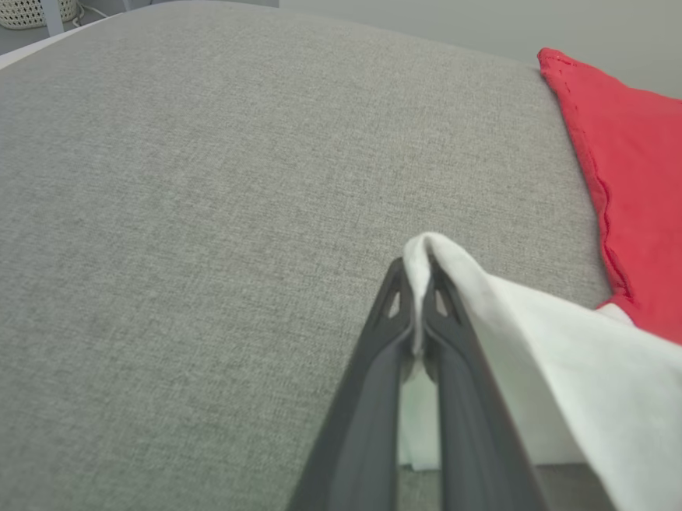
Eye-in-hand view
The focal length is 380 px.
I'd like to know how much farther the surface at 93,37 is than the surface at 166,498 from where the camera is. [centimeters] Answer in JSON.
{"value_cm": 19.0}
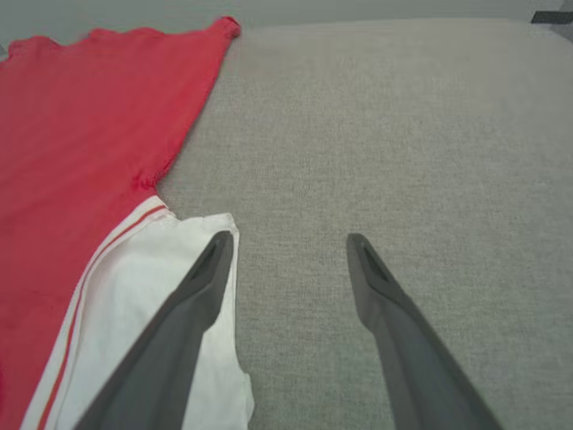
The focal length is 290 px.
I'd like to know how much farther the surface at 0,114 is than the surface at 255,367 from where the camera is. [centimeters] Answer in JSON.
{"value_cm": 14.1}
